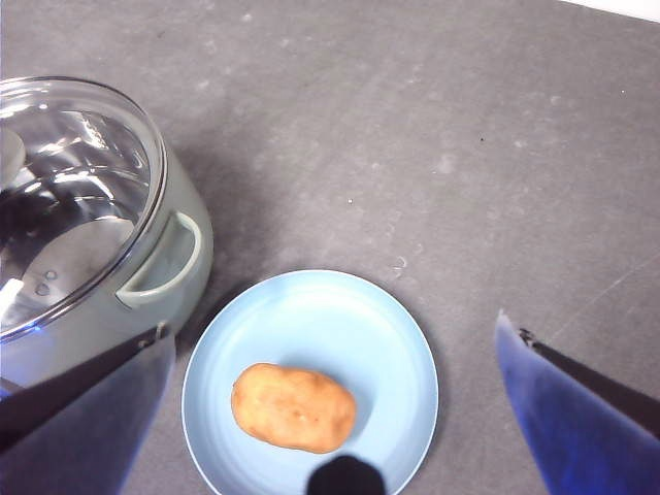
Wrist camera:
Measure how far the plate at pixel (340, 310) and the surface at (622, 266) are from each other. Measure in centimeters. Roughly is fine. The distance is about 26 centimeters.
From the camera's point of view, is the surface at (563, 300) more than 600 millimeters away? No.
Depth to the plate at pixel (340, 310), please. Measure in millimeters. Its depth is about 413 millimeters.
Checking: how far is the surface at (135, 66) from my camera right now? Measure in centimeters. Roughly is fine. Close to 61 centimeters.
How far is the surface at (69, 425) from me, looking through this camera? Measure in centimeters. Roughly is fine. About 7 centimeters from the camera.
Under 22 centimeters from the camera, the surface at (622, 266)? No.
